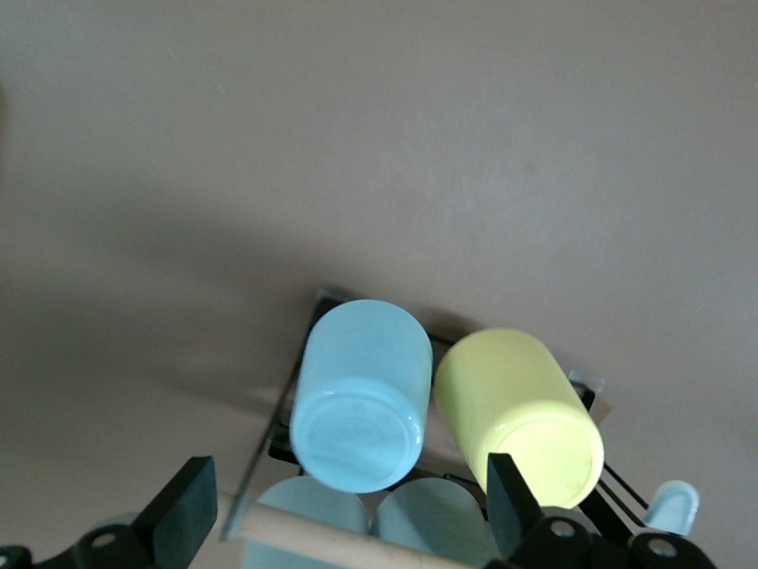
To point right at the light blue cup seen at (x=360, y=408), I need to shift 1 mm right and 9 mm up.
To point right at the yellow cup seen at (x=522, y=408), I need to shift 71 mm right and 8 mm up.
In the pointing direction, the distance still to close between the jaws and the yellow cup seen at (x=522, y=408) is 34 mm.
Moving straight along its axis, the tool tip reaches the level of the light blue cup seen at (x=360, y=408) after 31 mm.
